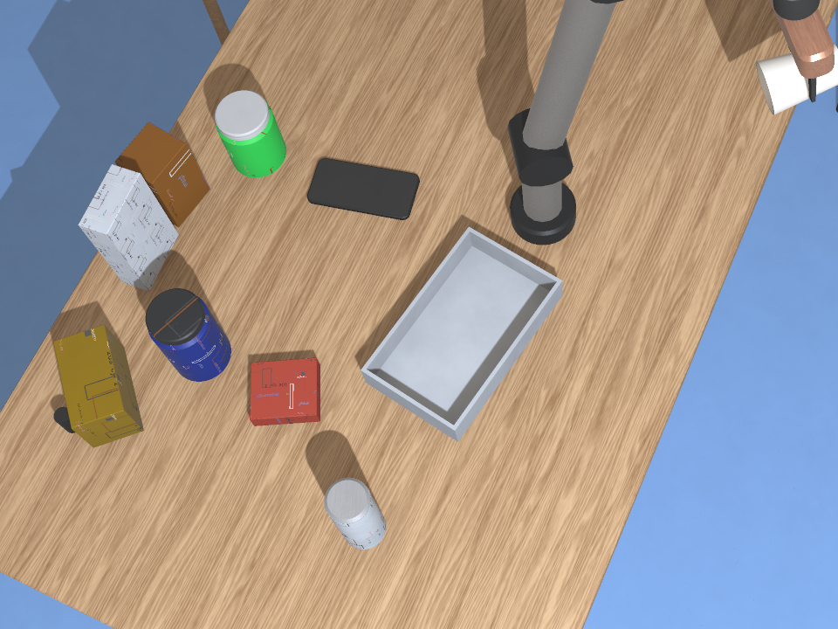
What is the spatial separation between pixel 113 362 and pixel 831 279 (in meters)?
1.54

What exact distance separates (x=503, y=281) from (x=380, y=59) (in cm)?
39.8

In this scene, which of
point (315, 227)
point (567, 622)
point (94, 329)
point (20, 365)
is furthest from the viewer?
point (20, 365)

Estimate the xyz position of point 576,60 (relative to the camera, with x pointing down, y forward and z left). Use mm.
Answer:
(-265, 1308, -165)

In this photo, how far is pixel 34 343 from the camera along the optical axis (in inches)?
104.62

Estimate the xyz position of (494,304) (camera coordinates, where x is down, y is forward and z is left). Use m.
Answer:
(-0.013, 1.616, -0.098)

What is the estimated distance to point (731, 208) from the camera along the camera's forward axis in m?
1.64

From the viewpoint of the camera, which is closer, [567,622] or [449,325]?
[567,622]

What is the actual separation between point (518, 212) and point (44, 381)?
2.170 feet

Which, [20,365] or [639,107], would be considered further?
[20,365]

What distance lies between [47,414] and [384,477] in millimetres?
455

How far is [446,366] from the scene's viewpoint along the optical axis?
159.0 cm

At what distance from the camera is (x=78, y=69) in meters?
2.93

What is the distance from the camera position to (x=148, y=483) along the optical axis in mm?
1575

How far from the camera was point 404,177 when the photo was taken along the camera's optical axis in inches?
66.97

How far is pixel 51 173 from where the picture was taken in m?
2.83

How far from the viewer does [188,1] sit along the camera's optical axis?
297.8 cm

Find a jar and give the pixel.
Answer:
[188, 335]
